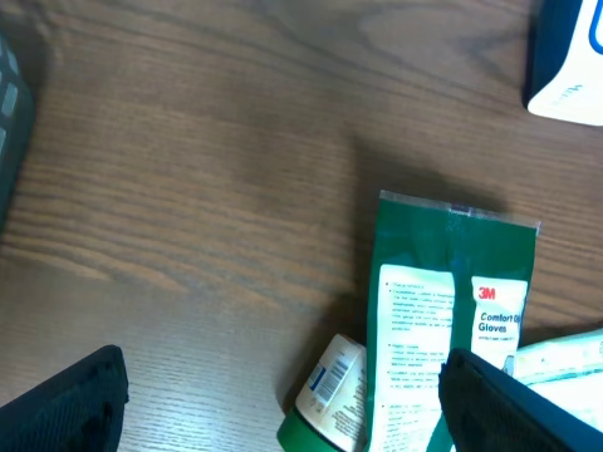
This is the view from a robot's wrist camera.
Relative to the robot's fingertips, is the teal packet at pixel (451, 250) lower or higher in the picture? Higher.
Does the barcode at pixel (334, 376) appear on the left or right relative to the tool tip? Right.
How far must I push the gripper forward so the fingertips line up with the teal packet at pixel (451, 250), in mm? 157 millimeters.
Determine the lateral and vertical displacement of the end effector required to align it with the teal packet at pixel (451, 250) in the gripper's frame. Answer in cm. 11.0 centimeters to the right, then 5.6 centimeters down.
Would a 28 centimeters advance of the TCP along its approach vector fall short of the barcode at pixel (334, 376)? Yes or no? No.
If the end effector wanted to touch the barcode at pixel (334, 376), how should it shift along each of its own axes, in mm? 35 millimeters to the right, then 129 millimeters down, then 122 millimeters forward.
